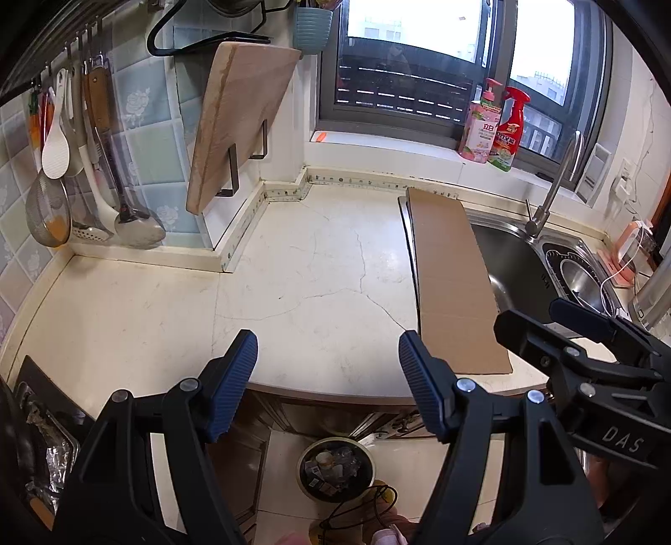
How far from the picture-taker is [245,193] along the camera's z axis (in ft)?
1.79

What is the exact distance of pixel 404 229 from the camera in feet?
1.93

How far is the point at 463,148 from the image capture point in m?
0.69

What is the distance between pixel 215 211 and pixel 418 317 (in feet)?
1.33

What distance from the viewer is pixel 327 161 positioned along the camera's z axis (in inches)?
27.60

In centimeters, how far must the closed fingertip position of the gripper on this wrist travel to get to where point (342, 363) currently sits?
25.4

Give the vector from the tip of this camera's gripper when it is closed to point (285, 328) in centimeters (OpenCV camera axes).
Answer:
(-7.2, 6.4, 26.5)

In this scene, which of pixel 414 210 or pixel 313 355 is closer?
pixel 313 355

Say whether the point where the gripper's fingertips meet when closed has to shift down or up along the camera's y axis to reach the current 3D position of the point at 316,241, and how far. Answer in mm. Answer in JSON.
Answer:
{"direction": "up", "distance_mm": 87}

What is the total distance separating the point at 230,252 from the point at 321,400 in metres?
0.32

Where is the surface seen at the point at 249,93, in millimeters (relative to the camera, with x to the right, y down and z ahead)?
(-114, -241, 285)

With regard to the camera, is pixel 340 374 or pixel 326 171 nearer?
pixel 340 374

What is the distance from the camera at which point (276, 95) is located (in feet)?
1.31

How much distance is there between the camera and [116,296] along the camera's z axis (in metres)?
0.41

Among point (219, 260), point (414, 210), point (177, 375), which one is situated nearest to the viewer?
point (177, 375)

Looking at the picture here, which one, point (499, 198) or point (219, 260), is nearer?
point (219, 260)

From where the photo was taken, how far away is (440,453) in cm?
86.0

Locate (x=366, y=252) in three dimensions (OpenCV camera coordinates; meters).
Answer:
(0.073, -0.028, 0.525)

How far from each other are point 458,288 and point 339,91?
68.1 centimetres

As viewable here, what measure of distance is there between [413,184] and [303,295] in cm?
49.9

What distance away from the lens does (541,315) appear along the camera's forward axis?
0.57 m

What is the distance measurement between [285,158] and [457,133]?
1.961ft

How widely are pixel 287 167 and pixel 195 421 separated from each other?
0.62m

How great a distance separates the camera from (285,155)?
0.58 metres

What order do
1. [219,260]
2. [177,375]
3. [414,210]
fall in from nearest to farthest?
[177,375], [219,260], [414,210]

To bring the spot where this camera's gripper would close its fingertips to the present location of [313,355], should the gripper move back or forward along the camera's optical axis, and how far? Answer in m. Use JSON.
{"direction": "forward", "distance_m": 0.235}

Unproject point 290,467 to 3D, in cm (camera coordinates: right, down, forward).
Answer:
(-16.8, 82.3, 80.5)
